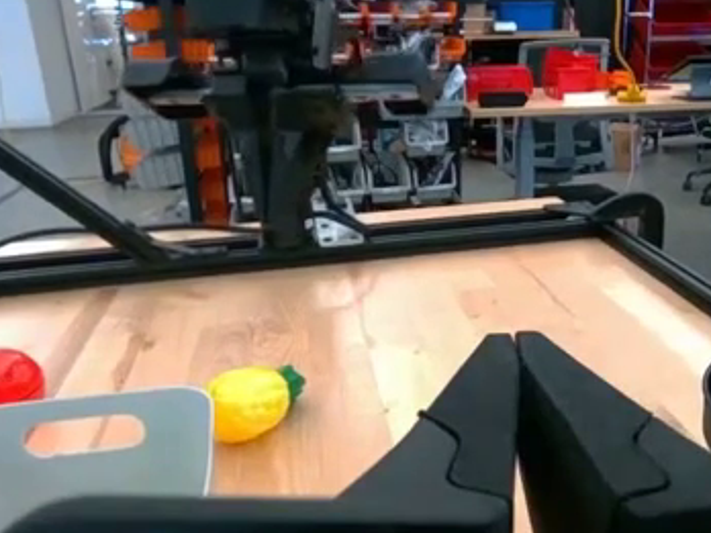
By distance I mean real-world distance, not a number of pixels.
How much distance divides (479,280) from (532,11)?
11.025 ft

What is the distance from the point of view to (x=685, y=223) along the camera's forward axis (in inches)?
122.60

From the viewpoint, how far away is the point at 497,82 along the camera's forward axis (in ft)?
7.94

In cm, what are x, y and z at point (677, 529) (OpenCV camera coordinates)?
(2.3, 1.9, 4.4)

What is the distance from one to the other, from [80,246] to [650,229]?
0.67 meters

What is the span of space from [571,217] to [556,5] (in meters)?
3.44

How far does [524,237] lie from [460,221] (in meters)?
0.08

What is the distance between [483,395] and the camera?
7.9 centimetres

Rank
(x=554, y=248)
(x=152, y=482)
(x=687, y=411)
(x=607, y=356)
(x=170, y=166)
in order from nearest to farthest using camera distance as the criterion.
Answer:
(x=152, y=482), (x=687, y=411), (x=607, y=356), (x=554, y=248), (x=170, y=166)

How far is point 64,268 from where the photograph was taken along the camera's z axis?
0.74 m

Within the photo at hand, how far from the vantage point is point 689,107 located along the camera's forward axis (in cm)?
228.9

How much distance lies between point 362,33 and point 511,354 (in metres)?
2.22

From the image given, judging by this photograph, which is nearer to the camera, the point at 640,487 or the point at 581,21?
the point at 640,487

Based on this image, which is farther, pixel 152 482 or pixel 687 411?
pixel 687 411

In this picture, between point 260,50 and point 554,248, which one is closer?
point 260,50

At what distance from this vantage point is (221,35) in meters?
0.37

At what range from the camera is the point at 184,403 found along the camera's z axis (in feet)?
1.18

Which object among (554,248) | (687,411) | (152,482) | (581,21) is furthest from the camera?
(581,21)

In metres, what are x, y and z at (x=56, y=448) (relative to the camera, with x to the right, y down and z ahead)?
(-0.192, 0.118, 0.463)

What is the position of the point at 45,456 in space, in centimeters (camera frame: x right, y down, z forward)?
(-15.7, 9.8, 36.7)

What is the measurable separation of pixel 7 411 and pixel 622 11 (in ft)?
13.30

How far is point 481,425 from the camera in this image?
0.231 ft

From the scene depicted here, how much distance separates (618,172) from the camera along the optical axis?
314.5 centimetres
